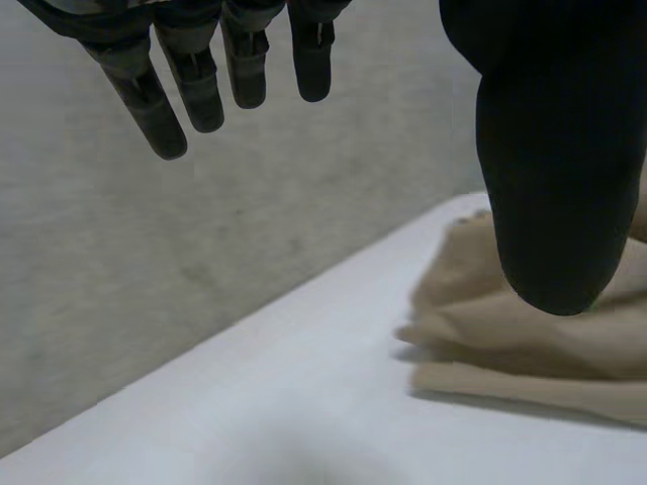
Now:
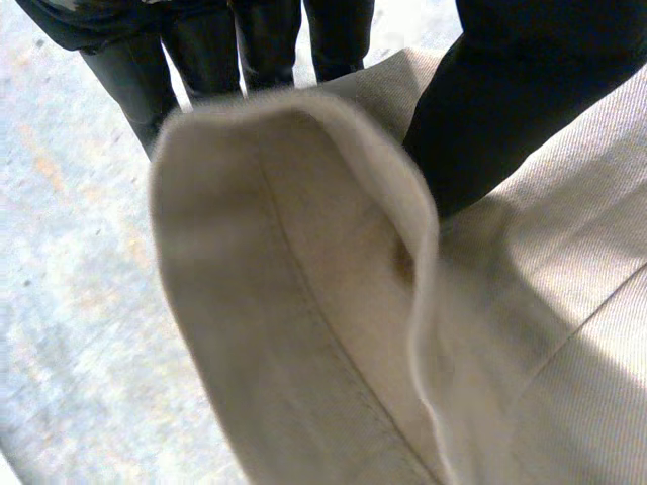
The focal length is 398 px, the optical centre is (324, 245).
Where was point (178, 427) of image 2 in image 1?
out of view
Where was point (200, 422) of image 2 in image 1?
out of view
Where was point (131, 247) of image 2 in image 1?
out of view
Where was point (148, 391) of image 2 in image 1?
out of view
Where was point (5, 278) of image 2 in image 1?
out of view
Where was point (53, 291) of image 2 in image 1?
out of view
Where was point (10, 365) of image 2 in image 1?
out of view
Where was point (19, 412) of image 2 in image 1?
out of view
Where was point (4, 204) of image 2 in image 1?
out of view
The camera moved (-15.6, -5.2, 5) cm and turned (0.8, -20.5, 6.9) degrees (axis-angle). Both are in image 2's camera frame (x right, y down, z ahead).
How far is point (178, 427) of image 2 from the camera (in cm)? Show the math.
In image 1: out of view, so can't triangulate
Depth by eye ≈ 53.9 cm
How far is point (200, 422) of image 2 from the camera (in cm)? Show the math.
In image 1: out of view, so can't triangulate
Depth by eye ≈ 54.4 cm
